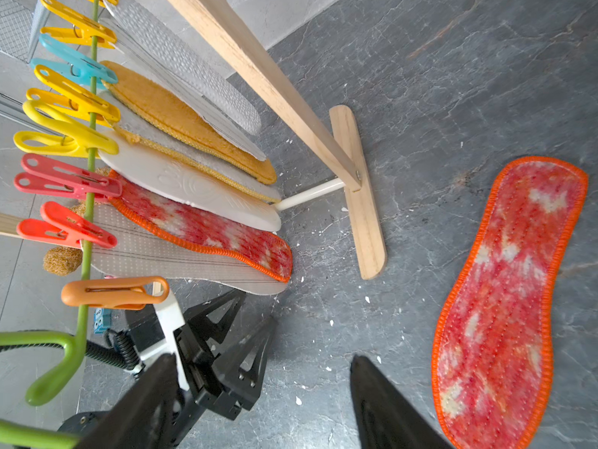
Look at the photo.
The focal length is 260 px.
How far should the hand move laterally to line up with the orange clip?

left: 9.4 centimeters

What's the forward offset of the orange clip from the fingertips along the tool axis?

5.6 centimeters

